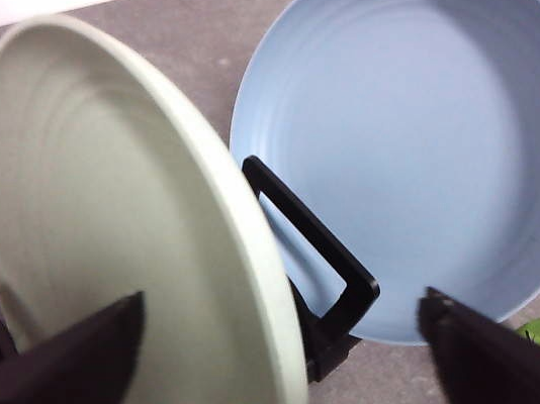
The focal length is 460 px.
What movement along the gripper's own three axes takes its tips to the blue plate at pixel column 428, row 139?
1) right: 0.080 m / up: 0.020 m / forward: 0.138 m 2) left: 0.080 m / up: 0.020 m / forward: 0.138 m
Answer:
1
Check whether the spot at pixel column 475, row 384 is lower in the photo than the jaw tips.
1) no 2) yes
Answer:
2
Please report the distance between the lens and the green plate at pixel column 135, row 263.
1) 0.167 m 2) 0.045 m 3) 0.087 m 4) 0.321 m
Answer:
1
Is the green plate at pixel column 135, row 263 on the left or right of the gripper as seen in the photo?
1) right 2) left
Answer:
2
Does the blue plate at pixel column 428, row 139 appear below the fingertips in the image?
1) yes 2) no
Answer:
2
